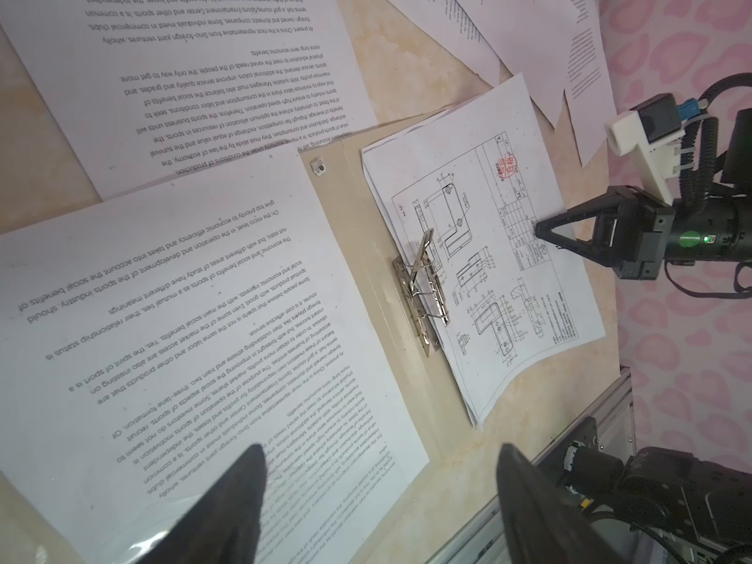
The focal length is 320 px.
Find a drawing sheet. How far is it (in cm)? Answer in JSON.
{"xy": [461, 177], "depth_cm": 34.9}
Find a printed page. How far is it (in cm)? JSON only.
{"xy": [458, 36], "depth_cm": 35.0}
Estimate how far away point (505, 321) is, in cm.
39.7
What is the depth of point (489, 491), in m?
0.376
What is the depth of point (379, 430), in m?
0.281
